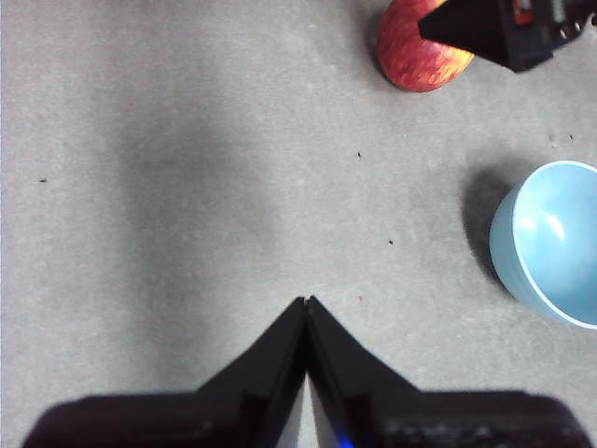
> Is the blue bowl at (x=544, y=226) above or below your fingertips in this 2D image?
above
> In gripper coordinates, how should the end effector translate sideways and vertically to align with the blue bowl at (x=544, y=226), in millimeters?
right by 200 millimeters, then down by 56 millimeters
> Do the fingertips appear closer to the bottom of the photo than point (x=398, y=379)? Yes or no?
no
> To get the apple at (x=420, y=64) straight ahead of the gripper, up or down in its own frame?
up
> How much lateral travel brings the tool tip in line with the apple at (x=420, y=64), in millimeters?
right by 83 millimeters
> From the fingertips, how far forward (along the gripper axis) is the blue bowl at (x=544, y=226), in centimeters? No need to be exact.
23 centimeters
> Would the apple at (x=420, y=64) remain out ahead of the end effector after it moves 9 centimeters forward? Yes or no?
yes
